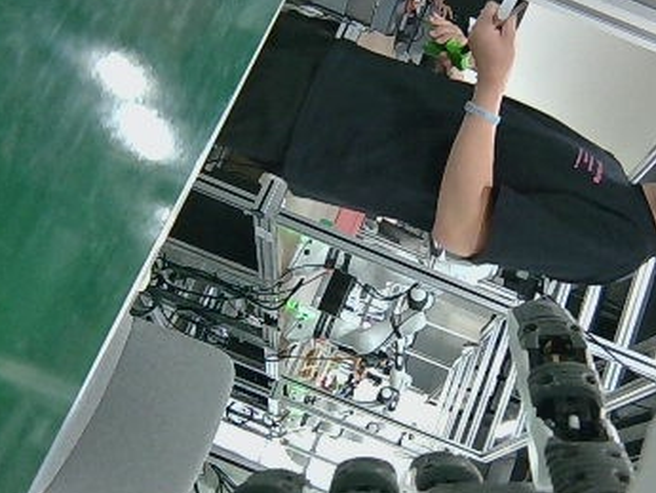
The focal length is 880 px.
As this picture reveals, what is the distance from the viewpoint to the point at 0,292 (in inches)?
8.04

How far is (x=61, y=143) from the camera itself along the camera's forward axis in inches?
8.01

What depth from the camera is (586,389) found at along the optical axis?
0.20m

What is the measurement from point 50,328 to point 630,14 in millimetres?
481

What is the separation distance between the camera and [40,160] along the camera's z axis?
0.646 feet

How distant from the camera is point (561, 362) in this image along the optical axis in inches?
7.90

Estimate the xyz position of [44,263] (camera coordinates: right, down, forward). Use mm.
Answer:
(-70, 4, 224)

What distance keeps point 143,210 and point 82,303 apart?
0.04 m

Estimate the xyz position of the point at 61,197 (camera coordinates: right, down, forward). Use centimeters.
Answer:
(-6.4, -1.2, 21.7)

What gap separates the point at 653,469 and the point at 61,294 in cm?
19.4

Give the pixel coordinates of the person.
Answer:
(501, 179)

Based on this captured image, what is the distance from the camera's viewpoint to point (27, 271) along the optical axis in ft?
0.71

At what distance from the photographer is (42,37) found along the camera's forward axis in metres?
0.17

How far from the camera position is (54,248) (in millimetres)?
227
